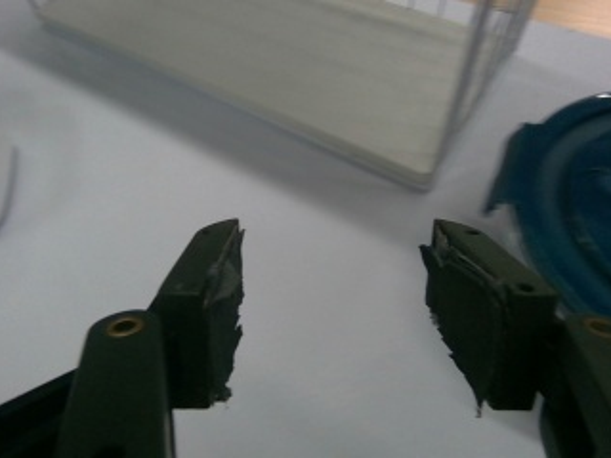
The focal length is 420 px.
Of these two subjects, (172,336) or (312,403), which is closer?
(172,336)

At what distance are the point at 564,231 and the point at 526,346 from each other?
0.118 meters

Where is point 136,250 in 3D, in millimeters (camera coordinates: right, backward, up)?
(-104, -255, -14)

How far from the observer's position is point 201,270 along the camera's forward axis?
0.078m

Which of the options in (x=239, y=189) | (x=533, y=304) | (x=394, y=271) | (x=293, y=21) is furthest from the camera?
(x=293, y=21)

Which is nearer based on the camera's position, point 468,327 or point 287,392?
point 468,327

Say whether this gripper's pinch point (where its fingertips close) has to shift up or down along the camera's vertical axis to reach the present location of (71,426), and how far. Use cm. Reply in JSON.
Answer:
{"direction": "down", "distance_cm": 1.7}

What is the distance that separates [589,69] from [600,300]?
237mm

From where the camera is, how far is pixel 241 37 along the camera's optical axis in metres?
0.337

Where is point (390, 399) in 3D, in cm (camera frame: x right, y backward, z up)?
(4.1, -20.2, -8.3)

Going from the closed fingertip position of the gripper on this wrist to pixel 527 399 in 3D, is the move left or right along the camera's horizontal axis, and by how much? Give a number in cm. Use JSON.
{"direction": "right", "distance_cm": 3.2}

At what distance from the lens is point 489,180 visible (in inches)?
10.40

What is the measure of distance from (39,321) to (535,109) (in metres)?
0.348

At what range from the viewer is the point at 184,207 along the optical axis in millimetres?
269

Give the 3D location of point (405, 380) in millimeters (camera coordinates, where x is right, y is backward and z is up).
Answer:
(50, -206, -75)

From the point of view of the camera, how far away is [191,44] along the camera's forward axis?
337 mm

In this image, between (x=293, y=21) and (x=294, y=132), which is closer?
(x=294, y=132)

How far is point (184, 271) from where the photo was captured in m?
0.077

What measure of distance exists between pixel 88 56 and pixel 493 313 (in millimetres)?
399

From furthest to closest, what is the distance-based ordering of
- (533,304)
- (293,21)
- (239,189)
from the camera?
(293,21), (239,189), (533,304)

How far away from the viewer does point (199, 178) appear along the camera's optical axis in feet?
0.922

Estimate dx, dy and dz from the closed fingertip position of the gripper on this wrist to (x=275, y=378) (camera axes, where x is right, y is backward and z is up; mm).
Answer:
(-23, -98, -70)

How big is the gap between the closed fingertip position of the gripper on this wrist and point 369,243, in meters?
0.138

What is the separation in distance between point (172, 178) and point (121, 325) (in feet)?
0.750

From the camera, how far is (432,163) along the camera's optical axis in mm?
257

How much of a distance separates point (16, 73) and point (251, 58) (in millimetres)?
210

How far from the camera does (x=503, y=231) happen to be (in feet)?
0.803
